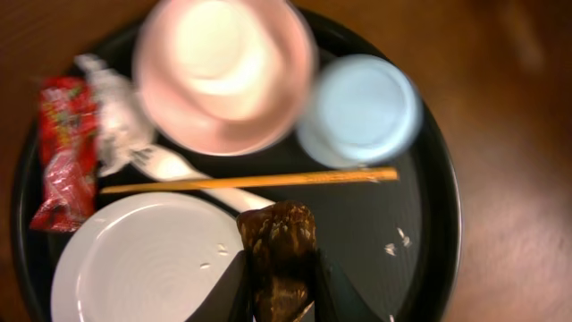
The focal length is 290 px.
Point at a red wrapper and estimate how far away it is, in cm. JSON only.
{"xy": [68, 117], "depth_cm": 23.0}
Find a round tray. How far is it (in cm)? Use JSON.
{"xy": [404, 282], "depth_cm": 24.2}
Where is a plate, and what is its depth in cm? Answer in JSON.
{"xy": [149, 253], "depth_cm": 25.1}
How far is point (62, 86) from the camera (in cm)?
22.5
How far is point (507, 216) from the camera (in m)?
0.238
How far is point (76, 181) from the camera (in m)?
0.241
